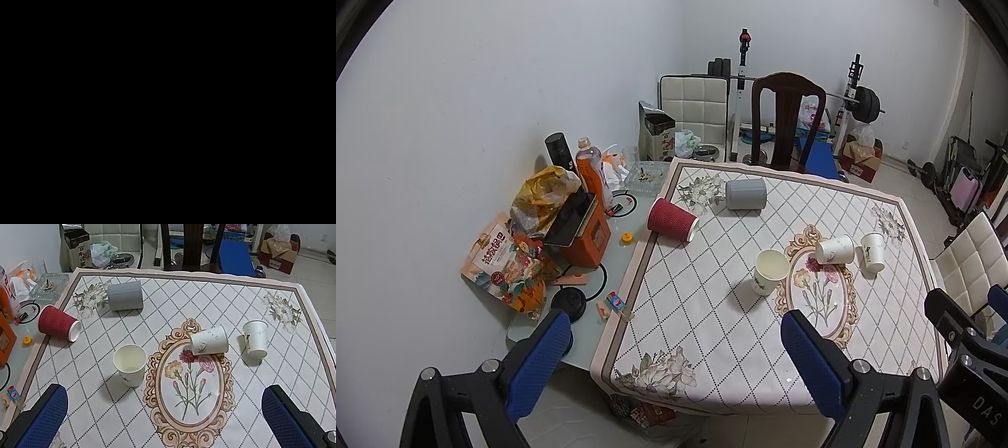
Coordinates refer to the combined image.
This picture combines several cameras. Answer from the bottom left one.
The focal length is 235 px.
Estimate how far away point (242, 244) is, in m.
2.061
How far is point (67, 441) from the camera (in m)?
0.443
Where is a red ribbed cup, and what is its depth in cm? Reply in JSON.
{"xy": [58, 324], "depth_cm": 60.0}
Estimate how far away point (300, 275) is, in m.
2.211
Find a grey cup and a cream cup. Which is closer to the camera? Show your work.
Grey cup: at (125, 297), depth ≈ 68.1 cm
Cream cup: at (130, 364), depth ≈ 52.4 cm
Comparison: 52.4 < 68.1
Answer: cream cup
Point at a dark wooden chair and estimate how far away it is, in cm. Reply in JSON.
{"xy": [195, 224], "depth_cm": 133.8}
